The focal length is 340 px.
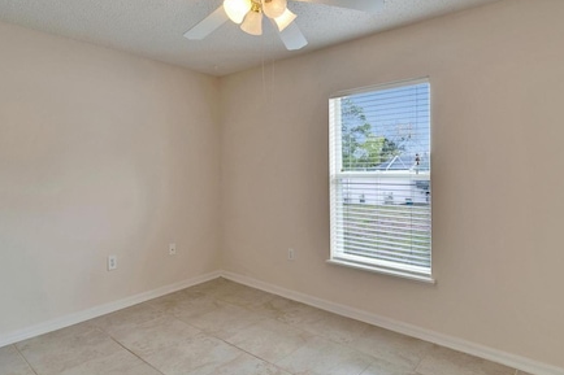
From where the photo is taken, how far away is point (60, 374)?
2.27m

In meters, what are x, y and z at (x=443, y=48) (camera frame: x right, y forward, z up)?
(1.17, 2.35, 1.01)

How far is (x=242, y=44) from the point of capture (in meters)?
2.98

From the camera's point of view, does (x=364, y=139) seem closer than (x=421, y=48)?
No

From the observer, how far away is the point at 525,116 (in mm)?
2056

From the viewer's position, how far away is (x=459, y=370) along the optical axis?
7.09ft

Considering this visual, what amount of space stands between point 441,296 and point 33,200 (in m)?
3.22

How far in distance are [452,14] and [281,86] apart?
167 centimetres

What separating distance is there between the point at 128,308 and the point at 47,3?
101 inches

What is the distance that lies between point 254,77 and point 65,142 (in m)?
1.88

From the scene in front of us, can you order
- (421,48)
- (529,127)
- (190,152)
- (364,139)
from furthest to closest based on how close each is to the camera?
(190,152) → (364,139) → (421,48) → (529,127)

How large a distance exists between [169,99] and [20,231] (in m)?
1.75

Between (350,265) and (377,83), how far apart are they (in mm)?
1547

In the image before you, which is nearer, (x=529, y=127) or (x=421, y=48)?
(x=529, y=127)

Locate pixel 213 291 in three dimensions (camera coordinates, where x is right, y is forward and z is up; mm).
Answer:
(-703, 3667, -1081)

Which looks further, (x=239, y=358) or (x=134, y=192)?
(x=134, y=192)

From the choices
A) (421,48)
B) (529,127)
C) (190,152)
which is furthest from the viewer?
(190,152)

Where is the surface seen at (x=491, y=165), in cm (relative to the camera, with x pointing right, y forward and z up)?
(141, 221, 15)

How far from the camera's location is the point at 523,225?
2.11 m

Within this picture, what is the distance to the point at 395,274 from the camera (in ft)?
8.72

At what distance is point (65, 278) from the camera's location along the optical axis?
298 centimetres

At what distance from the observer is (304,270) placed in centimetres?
333

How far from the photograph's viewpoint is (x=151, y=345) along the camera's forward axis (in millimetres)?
2596
